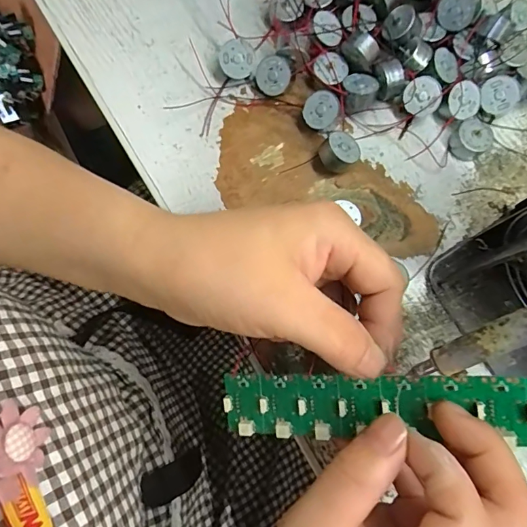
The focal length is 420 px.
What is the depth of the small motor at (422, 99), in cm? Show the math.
Endpoints: (422, 75), (422, 117)
Actual span: about 2.7 cm
Span in the image = 117 - 75 = 42 px
Depth = focal length * actual span / span in the image = 420 * 2.7 / 42 = 27.0 cm
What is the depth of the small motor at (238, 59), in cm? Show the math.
Endpoints: (236, 38), (236, 80)
Actual span: about 2.8 cm
Span in the image = 80 - 38 = 42 px
Depth = focal length * actual span / span in the image = 420 * 2.8 / 42 = 28.0 cm
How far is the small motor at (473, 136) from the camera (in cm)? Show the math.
Endpoints: (448, 139), (494, 139)
Actual span: about 3.0 cm
Span in the image = 494 - 448 = 46 px
Depth = focal length * actual span / span in the image = 420 * 3.0 / 46 = 27.4 cm
